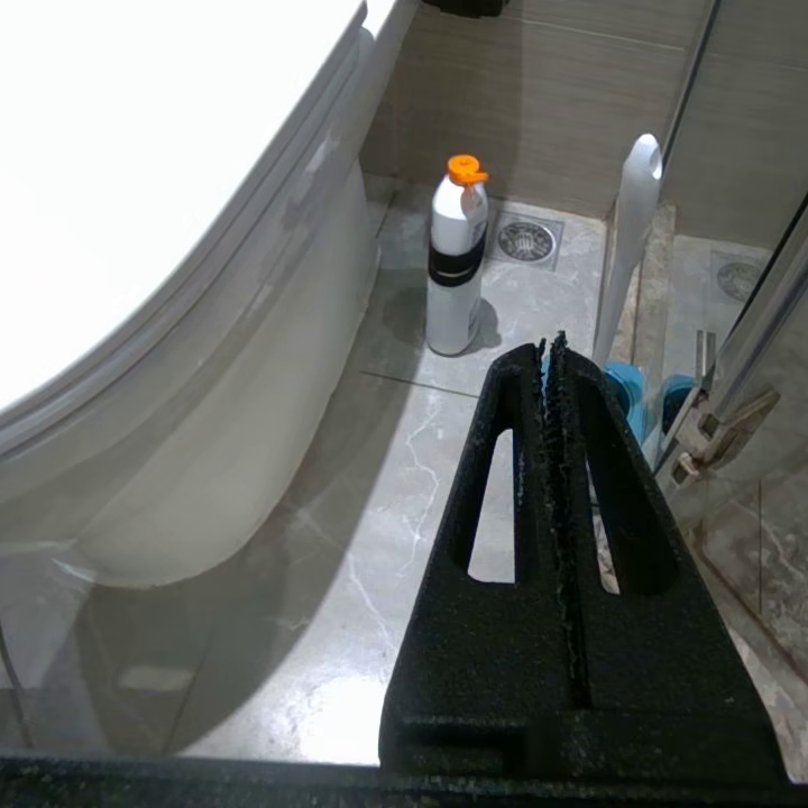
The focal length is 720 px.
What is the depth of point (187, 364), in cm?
39.0
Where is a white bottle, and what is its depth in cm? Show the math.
Position in the image: (457, 271)
Endpoints: (427, 252), (484, 256)
Apparent span = √((484 − 427)² + (256 − 252)²) = 57 px
Real span ≈ 5.7 cm
Depth = focal length × real span ÷ apparent span = 720 × 5.7 ÷ 57 = 72.0 cm
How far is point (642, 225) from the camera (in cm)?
46.0
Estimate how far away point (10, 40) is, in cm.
46.7
